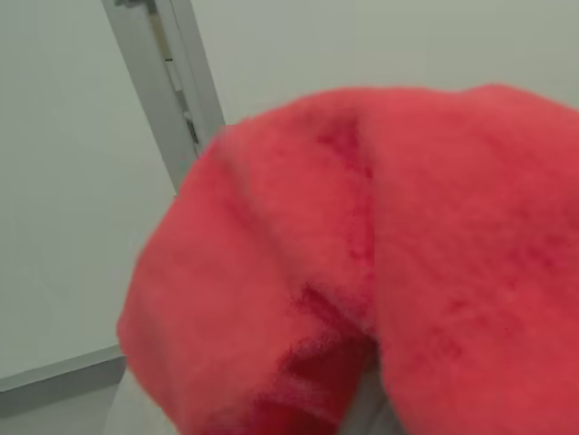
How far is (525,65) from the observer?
0.664 meters

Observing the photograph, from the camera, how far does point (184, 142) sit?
65.2 cm

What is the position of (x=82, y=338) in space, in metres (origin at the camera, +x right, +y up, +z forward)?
(-0.253, -0.154, 0.751)

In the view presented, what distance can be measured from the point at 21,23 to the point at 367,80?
34.3cm

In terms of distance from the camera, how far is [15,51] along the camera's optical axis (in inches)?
23.15

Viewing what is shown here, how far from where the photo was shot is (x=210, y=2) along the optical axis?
0.588 meters

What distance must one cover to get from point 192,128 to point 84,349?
32.7cm

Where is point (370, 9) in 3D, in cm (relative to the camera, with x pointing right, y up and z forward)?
(9.0, 23.2, 60.9)

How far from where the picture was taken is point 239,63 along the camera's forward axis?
2.031ft

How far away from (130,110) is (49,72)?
0.079 meters

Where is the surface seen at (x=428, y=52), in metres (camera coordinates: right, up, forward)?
(0.166, 0.199, 0.640)

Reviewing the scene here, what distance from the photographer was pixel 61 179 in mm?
652

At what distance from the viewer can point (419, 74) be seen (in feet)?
2.136

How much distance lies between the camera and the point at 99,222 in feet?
2.239

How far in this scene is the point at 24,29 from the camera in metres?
0.580

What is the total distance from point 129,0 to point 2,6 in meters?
0.108
